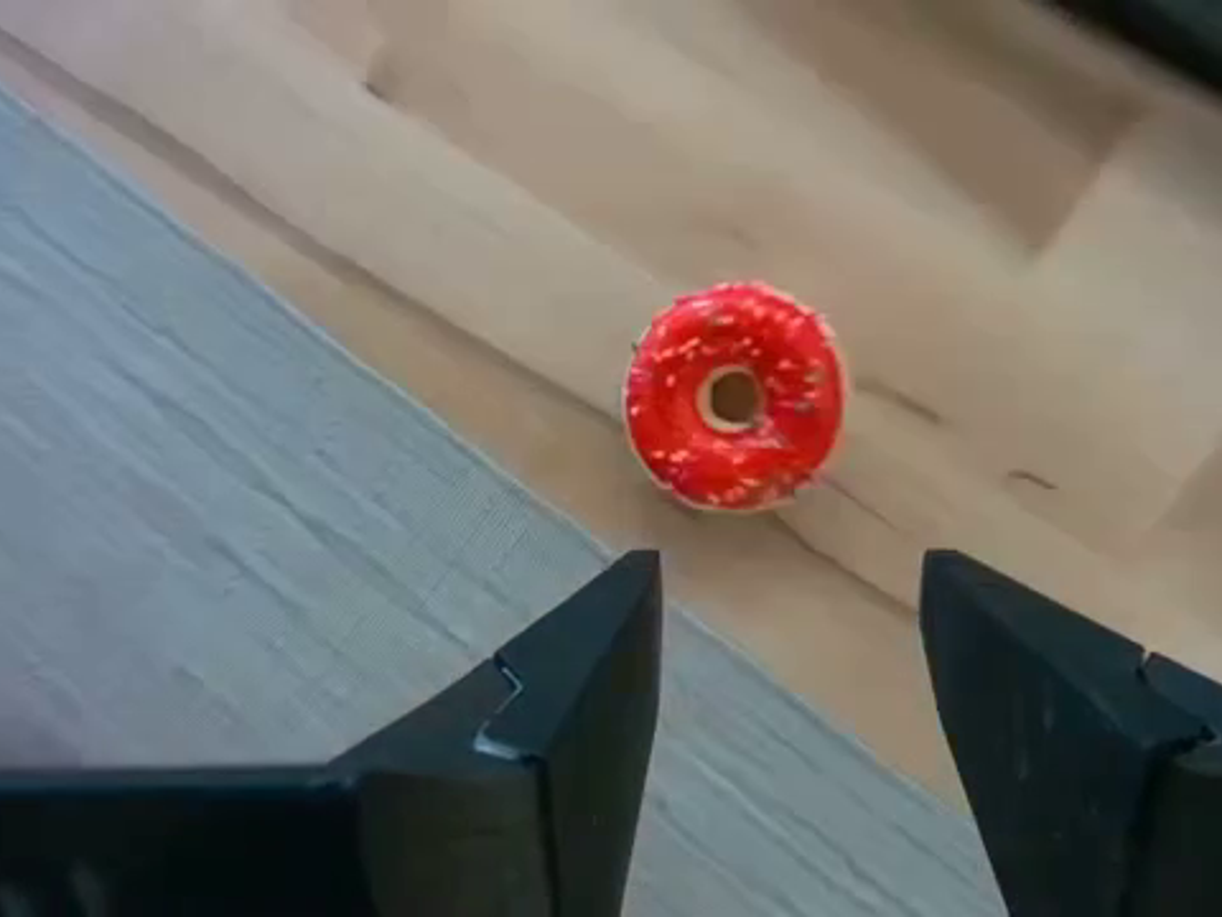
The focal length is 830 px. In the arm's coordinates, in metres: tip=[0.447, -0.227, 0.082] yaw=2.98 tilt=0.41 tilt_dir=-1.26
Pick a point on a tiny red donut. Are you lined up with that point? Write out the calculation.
Tiny red donut: at (734, 396)
Where the gripper would land: (848, 542)
Offset right in the picture ≈ -0.022 m
Offset up in the picture ≈ 0.032 m
Picture right, in the arm's axes = (cos(yaw), sin(yaw)) = (cos(2.98), sin(2.98)) = (-0.987, 0.161)
Picture up, in the arm's axes = (-sin(yaw), cos(yaw)) = (-0.161, -0.987)
Move = offset right · picture right + offset up · picture up = -0.022 · (-0.987, 0.161) + 0.032 · (-0.161, -0.987) = (0.017, -0.035) m
Goal = tip + move = (0.447, -0.227) + (0.017, -0.035) = (0.464, -0.262) m
Distance to move = √(0.017² + (-0.035)²) = 0.039 m
Lined up (within 0.02 m)? 0.039 ≥ 0.02, so no
